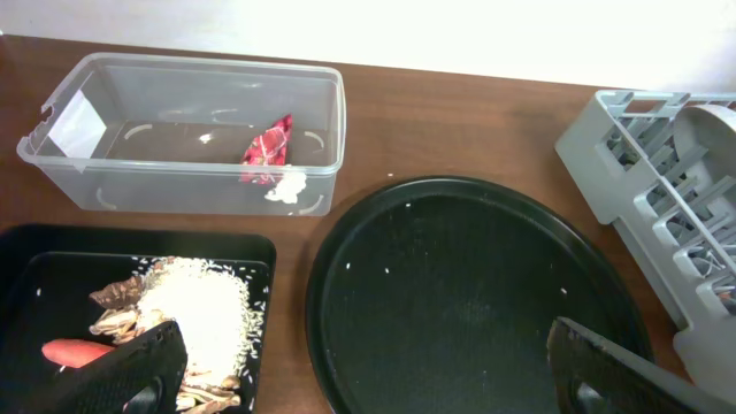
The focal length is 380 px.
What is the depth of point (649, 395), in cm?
6.3
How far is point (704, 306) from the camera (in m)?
0.380
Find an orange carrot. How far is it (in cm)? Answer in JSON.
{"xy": [73, 352], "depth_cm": 31.5}
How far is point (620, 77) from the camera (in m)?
0.720
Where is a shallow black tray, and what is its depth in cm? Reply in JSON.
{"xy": [453, 268], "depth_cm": 44.2}
